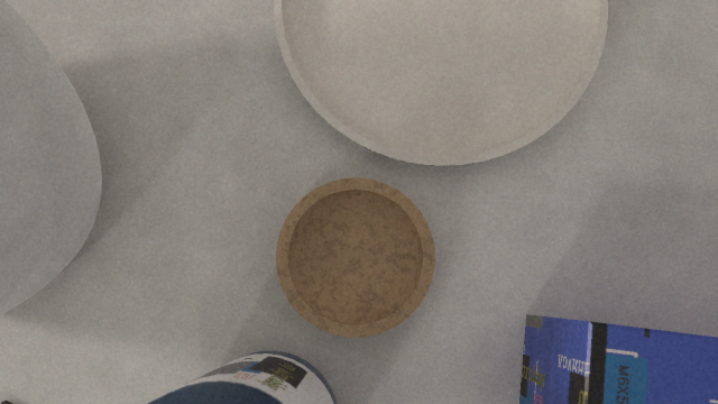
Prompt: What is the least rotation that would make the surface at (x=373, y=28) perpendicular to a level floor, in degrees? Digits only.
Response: 90

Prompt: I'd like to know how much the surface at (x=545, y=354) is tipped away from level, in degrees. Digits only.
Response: 90

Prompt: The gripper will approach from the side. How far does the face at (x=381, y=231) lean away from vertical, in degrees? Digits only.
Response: 90

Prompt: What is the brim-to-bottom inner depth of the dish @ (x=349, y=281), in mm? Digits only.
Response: 10

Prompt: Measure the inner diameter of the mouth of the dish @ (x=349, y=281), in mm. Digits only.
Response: 53

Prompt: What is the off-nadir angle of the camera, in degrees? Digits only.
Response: 9

